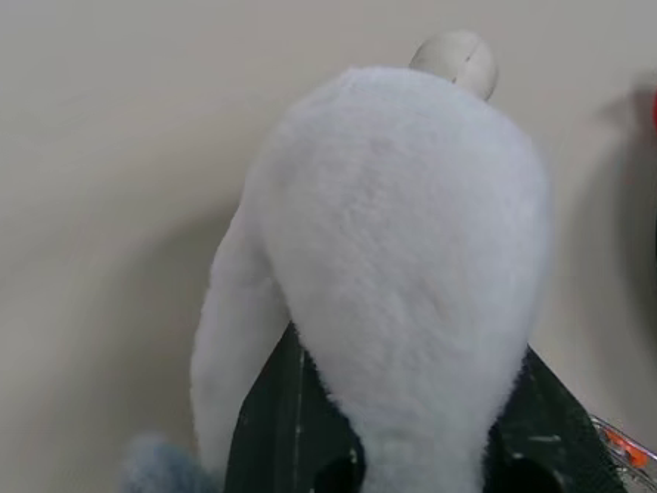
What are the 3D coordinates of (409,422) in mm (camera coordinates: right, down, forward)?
(8, 18, 60)

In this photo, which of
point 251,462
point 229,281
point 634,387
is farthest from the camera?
point 634,387

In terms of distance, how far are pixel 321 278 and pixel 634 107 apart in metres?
0.165

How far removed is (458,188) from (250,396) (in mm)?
33

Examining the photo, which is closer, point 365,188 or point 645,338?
point 365,188

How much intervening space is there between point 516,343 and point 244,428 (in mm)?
31

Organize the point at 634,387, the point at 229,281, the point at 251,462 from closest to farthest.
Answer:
the point at 251,462 → the point at 229,281 → the point at 634,387

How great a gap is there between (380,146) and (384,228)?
11 mm

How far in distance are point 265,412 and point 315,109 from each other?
0.039 meters

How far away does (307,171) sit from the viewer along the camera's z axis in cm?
7.2

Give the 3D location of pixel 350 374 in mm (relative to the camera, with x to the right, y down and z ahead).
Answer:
(2, 14, 63)

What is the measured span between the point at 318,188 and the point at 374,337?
1.9cm

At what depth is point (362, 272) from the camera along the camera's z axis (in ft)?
0.211

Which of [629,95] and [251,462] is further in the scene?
[629,95]

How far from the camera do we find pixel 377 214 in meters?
0.066

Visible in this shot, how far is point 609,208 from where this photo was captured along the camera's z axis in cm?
17.1

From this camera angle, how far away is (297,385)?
6.5cm

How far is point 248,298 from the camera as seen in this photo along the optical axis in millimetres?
90

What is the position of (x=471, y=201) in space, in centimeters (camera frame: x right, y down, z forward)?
(1.6, -0.5, 6.5)

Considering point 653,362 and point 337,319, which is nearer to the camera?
point 337,319

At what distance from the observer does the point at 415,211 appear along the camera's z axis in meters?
0.065

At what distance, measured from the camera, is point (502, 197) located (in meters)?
0.066

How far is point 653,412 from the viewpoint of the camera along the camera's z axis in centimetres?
14.3
